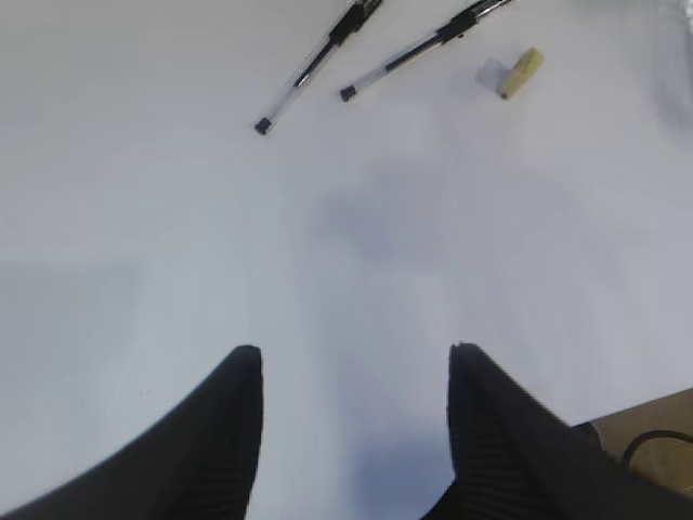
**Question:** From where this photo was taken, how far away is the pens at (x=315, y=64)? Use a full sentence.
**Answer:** From the viewpoint of this photo, the pens at (x=315, y=64) is 14.3 inches away.

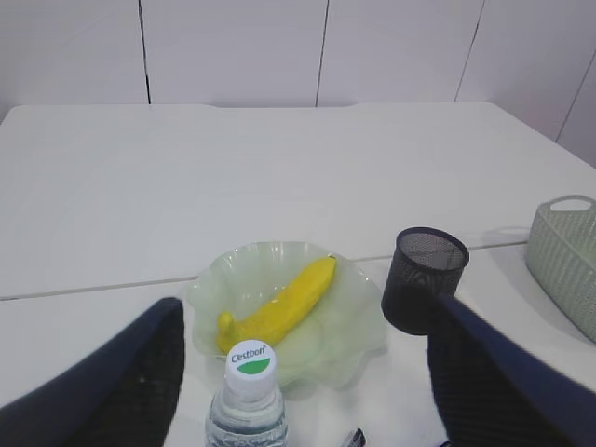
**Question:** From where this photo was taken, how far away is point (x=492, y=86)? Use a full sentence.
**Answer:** From the viewpoint of this photo, point (x=492, y=86) is 49.3 inches away.

